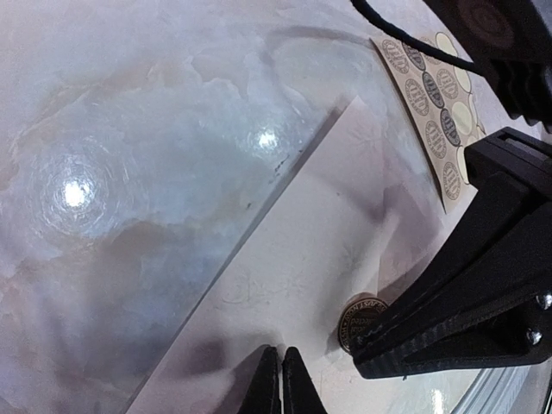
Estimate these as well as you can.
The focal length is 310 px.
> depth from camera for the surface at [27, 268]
6.4 cm
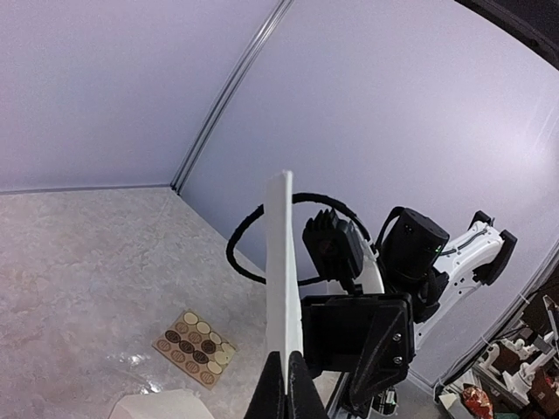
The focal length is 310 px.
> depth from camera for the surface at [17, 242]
38.7 cm
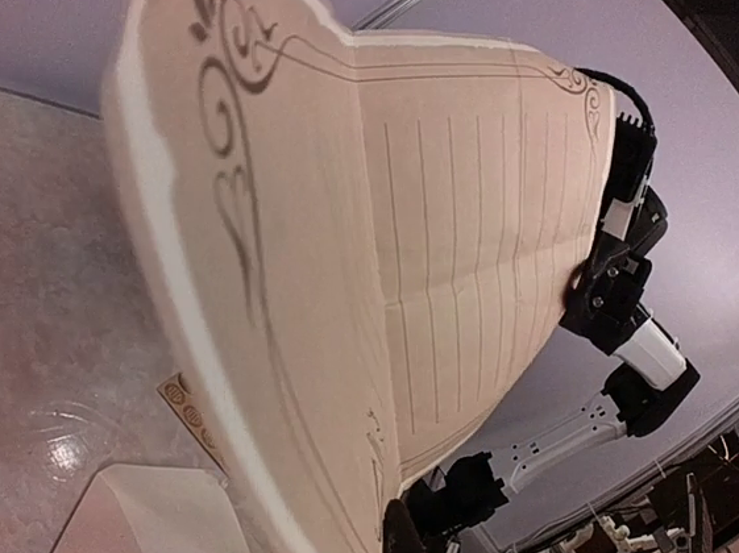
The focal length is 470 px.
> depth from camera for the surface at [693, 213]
70.0 cm
